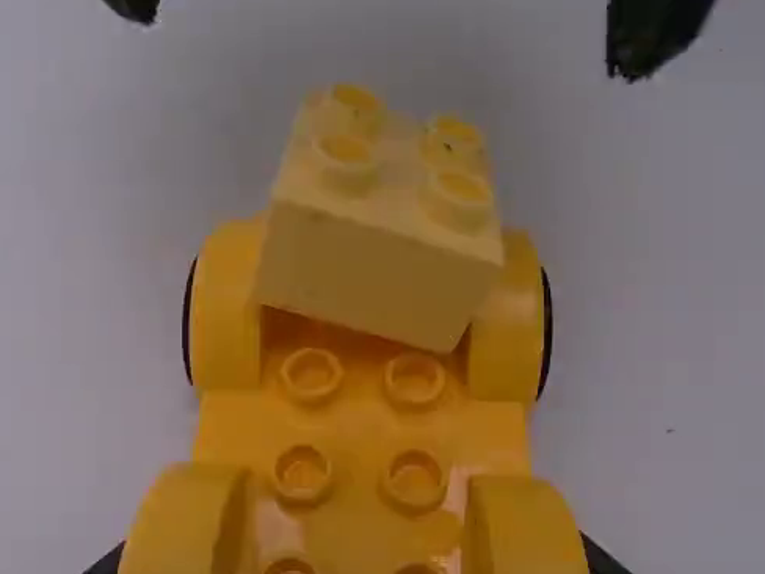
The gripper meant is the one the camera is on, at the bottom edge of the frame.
Question: In the end effector's frame, what displacement reaches the pale block at [377, 273]? Use inches.
Answer: Right 0.1 inches, up 1.7 inches, forward 0.4 inches

Question: In the end effector's frame, what displacement reaches the yellow chassis at [361, 493]? Use inches.
Answer: Right 0.0 inches, up 0.6 inches, back 0.0 inches

